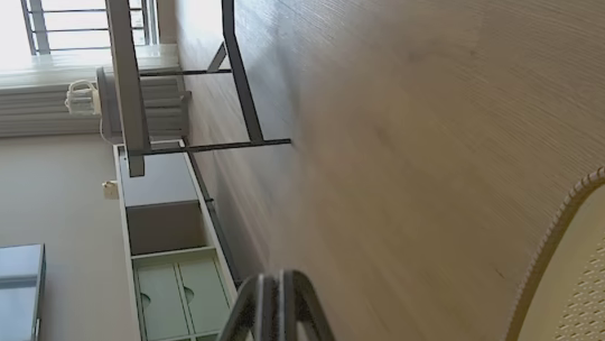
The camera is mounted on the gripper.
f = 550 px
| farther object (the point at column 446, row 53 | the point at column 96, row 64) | the point at column 96, row 64 |
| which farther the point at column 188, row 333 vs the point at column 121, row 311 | the point at column 121, row 311 |
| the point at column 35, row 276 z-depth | 2.25 meters |
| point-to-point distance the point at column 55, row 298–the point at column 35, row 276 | 0.13 meters |
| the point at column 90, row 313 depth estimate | 2.24 meters |
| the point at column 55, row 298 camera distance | 2.29 meters |
